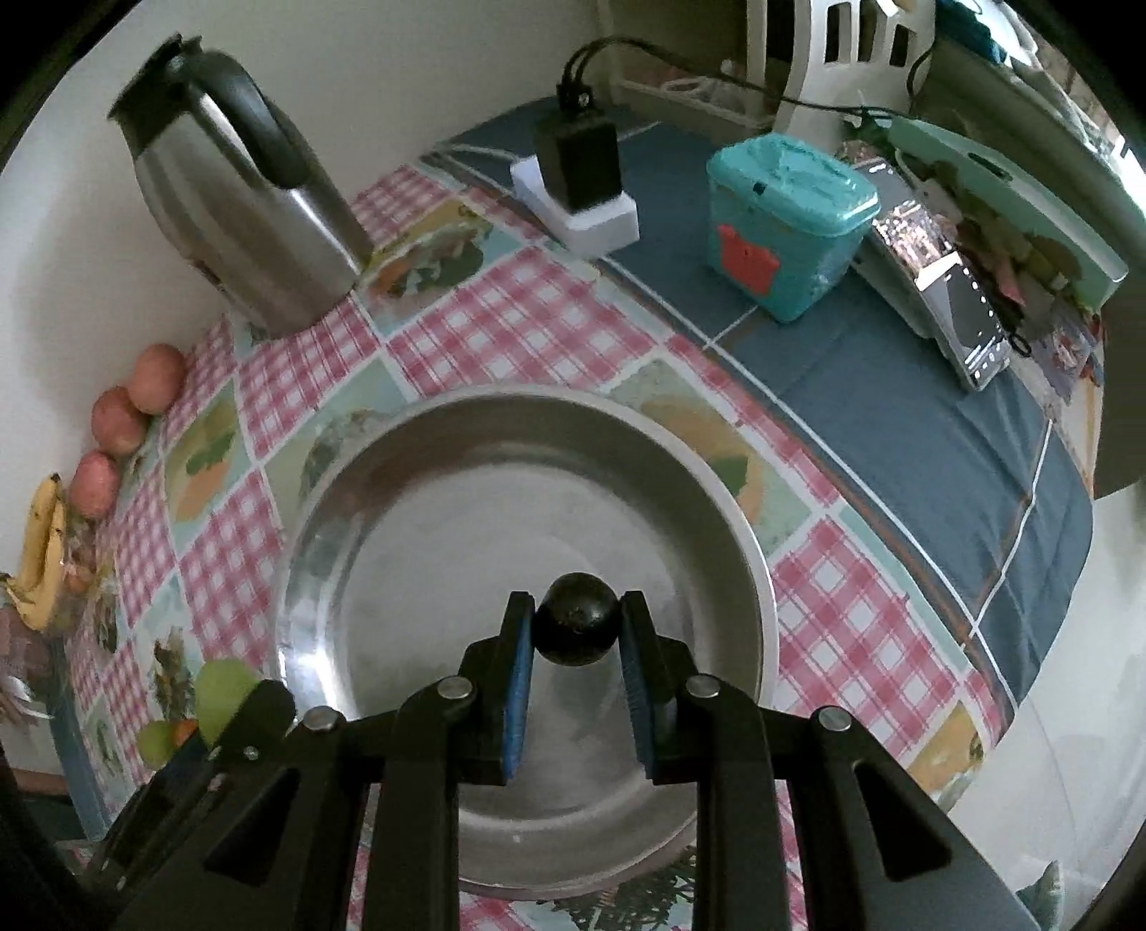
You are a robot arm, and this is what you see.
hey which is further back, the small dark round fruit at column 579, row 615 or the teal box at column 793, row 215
It's the teal box.

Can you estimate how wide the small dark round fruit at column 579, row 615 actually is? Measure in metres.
Roughly 0.022 m.

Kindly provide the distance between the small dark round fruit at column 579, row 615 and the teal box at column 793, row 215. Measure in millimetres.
~195 mm

